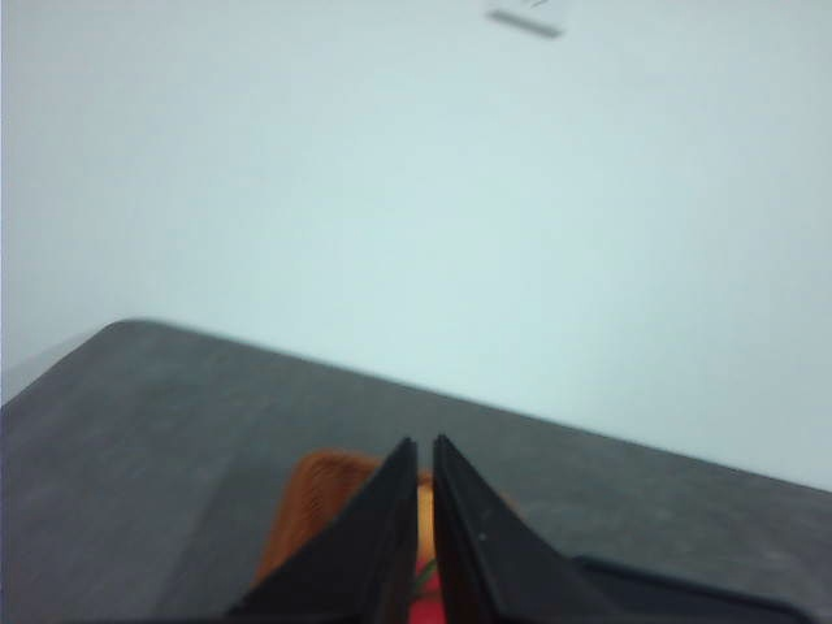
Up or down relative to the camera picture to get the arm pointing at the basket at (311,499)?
down
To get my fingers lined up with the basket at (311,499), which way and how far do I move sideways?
9.4 centimeters left
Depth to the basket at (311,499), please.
~47.8 centimeters
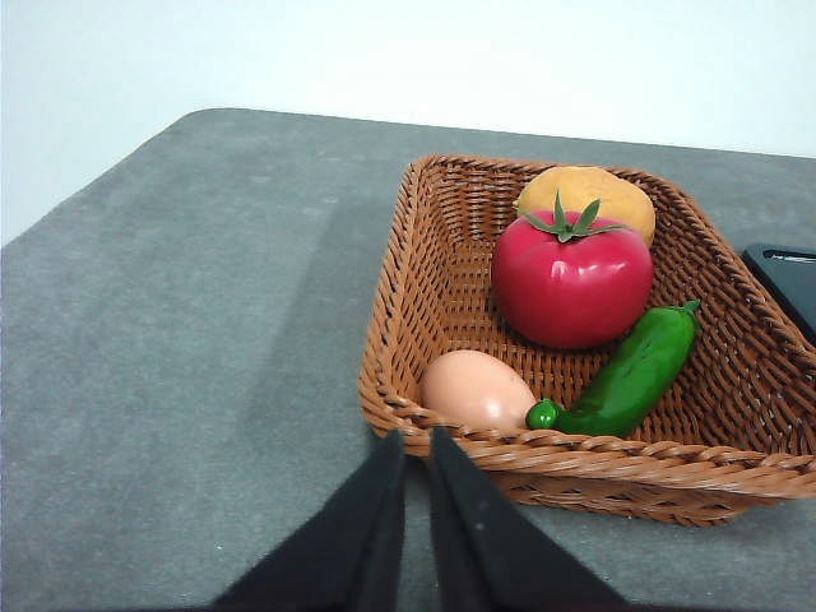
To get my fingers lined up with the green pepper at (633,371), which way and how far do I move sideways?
10.4 centimeters right
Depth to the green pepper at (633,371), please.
~28.4 centimeters
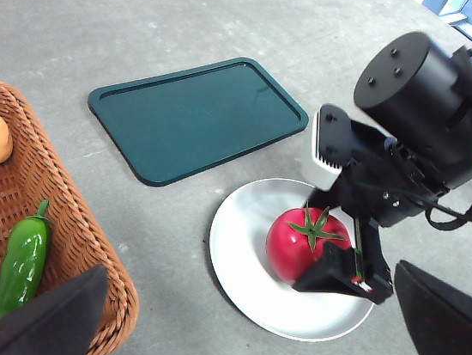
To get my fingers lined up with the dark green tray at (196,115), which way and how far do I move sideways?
7.7 centimeters left
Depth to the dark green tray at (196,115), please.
~52.8 centimeters
